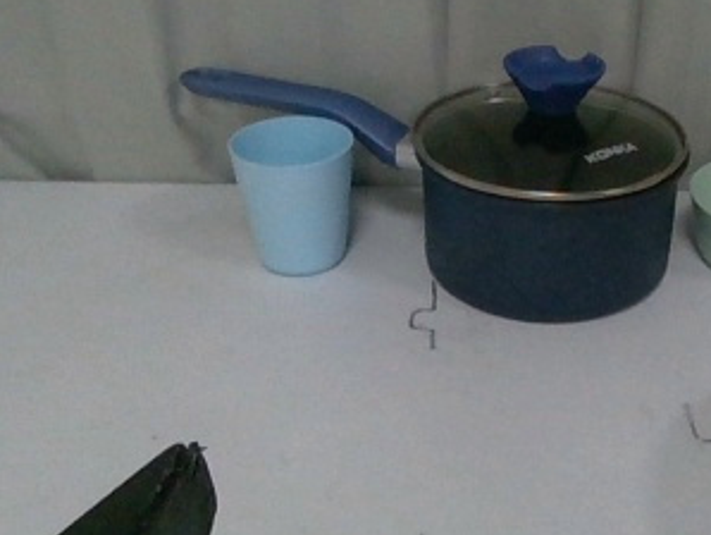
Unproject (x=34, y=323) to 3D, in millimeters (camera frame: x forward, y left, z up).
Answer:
(601, 189, -33)

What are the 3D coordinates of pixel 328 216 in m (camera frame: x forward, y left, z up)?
(0.602, 0.016, 0.032)

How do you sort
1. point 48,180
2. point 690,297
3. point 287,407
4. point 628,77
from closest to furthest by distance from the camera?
point 287,407
point 690,297
point 628,77
point 48,180

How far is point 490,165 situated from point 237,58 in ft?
0.683

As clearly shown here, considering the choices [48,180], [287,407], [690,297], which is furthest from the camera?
[48,180]

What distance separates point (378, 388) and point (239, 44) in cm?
25.9

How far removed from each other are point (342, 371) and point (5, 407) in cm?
17.8

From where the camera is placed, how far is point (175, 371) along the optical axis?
1.806ft

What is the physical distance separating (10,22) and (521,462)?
1.478 feet

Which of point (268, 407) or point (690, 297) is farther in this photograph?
point (690, 297)

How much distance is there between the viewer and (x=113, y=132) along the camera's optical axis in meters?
0.704

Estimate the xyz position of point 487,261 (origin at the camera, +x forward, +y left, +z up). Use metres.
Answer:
(0.551, -0.078, 0.003)

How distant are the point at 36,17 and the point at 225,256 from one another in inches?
7.87

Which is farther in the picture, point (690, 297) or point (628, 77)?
point (628, 77)

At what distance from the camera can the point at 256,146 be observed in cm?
62.0

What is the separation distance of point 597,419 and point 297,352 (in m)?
0.176

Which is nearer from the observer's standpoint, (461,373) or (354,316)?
(461,373)

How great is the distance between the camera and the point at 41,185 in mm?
761

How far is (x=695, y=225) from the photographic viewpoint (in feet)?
1.994

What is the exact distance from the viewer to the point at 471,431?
0.488 meters

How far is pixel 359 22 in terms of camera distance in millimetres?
627

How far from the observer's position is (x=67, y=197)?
2.433ft

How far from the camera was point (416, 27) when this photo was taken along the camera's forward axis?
625 mm
